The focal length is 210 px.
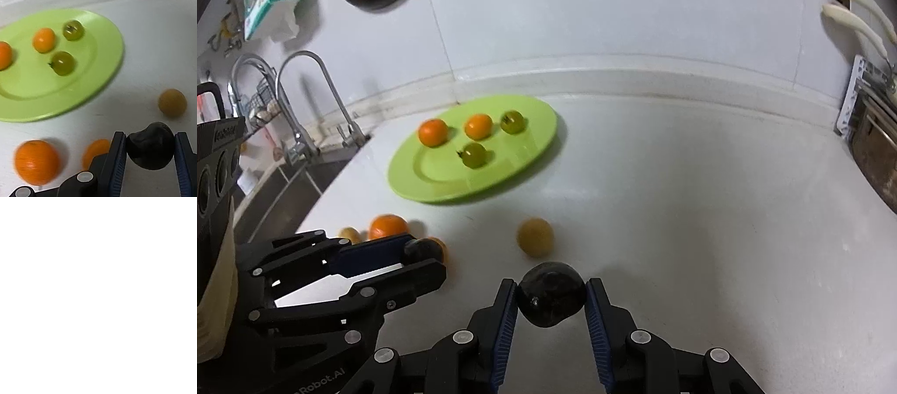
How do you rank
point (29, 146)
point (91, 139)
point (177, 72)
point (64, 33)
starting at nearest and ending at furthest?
point (29, 146) → point (91, 139) → point (177, 72) → point (64, 33)

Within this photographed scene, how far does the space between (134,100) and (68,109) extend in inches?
2.76

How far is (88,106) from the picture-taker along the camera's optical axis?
0.722 ft

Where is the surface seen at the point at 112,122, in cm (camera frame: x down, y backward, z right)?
(2.4, -20.3, 1.4)

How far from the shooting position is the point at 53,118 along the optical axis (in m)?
0.215

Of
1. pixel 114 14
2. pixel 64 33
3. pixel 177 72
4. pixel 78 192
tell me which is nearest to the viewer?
pixel 78 192

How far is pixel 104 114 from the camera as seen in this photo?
211 mm

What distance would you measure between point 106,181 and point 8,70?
234 millimetres

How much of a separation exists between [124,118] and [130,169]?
0.177 ft

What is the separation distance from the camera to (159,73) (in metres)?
0.238

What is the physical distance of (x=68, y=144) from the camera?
194 mm

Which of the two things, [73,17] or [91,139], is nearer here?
[91,139]

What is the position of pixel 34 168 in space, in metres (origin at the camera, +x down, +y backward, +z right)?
(0.053, -0.149, -0.051)

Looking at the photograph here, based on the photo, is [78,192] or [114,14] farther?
[114,14]

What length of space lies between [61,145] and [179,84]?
14.4 centimetres

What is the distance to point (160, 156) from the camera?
0.345 feet

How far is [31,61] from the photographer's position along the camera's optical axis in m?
0.272

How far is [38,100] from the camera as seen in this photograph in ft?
0.716

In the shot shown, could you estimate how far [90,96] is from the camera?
20.6cm

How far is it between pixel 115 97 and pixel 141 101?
0.028 metres

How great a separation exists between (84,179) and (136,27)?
10.81 inches

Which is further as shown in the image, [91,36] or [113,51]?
[91,36]

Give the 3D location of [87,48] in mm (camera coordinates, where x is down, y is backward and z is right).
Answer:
(-66, -274, -16)
